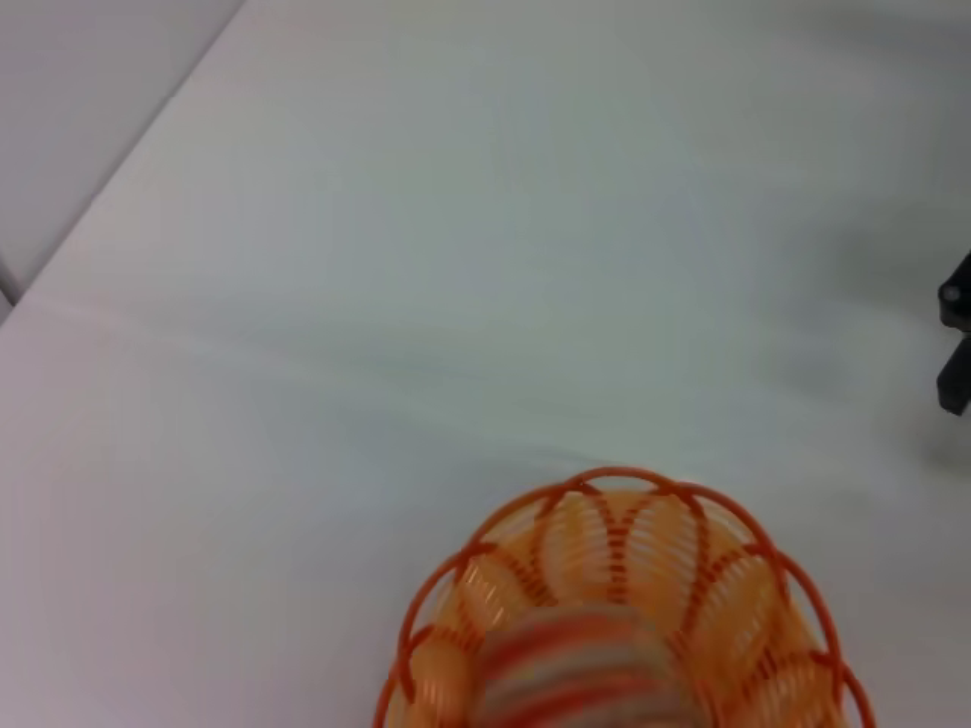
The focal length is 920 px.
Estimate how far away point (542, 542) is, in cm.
28.6
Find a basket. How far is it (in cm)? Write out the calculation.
Location: (672, 549)
Opposite edges: (414, 597), (820, 597)
Span in the image = 820 - 414 = 406 px
Physical span ≈ 13.4 cm
Depth = focal length * physical span / span in the image = 920 * 13.4 / 406 = 30.4 cm
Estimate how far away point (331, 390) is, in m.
0.372
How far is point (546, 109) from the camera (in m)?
0.469
